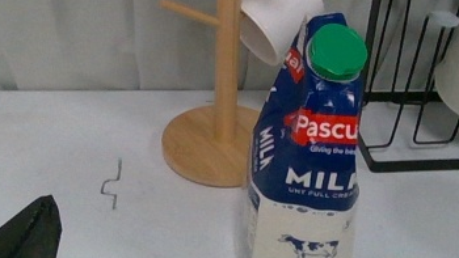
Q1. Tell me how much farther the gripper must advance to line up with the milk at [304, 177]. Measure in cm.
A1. Estimated 14.6cm.

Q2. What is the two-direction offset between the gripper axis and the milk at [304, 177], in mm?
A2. It's 39mm right and 114mm down in the gripper's frame.

